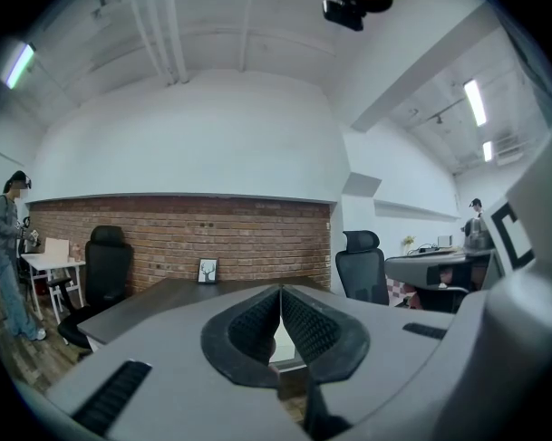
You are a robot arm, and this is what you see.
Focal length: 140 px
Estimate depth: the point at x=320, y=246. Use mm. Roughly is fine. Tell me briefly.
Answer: Roughly 1192 millimeters from the viewpoint.
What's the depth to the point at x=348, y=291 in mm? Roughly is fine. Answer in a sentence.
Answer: It's about 749 millimeters away.
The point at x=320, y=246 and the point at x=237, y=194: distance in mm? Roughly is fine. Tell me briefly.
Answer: About 836 millimeters.
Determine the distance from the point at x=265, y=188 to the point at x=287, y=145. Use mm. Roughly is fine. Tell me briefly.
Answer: ~456 millimeters
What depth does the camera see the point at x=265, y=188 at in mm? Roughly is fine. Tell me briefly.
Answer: About 1002 millimeters from the camera.
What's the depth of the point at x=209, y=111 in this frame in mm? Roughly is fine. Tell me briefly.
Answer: Depth: 978 millimeters.
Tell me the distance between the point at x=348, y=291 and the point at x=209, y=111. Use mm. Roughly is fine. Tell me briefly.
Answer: Estimated: 1806 millimeters.
